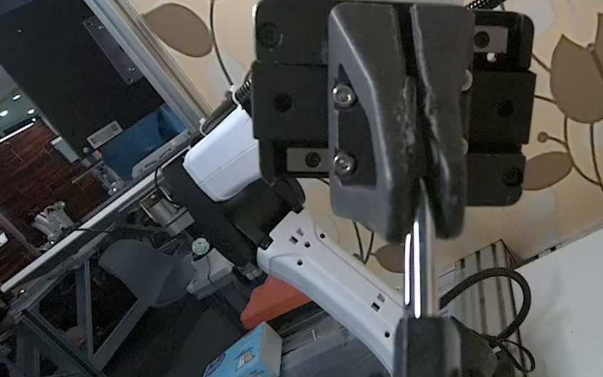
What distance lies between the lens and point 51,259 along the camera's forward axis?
3.032ft

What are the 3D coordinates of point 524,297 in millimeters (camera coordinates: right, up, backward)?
(289, -134, -589)

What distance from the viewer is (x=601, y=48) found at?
1.898 feet

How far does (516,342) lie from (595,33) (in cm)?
40.3

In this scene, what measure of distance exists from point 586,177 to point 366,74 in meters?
0.696

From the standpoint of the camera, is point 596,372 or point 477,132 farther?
point 596,372

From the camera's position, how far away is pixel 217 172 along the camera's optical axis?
44.2cm

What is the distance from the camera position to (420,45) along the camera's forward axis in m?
0.132

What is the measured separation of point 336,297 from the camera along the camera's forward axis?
48.9 centimetres

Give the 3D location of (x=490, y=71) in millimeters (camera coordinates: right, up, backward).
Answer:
(73, 42, -171)

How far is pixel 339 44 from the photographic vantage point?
14.2 cm

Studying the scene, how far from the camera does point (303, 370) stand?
88.7 centimetres

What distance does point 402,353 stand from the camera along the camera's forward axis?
0.086 meters

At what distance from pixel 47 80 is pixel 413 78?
2.767 feet

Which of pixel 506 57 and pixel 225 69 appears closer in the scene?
pixel 506 57

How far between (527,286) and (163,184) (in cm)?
45.0

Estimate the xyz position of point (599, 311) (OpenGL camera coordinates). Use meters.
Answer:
(0.365, -0.145, -0.540)

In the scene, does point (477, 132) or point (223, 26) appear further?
point (223, 26)

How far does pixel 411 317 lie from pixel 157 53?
2.455ft

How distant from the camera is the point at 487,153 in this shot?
0.169 metres

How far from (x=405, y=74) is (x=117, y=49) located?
0.853m

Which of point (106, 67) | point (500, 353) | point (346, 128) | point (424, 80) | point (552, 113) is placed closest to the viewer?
point (424, 80)

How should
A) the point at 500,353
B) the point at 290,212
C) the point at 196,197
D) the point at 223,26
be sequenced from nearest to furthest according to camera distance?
the point at 196,197 → the point at 290,212 → the point at 500,353 → the point at 223,26
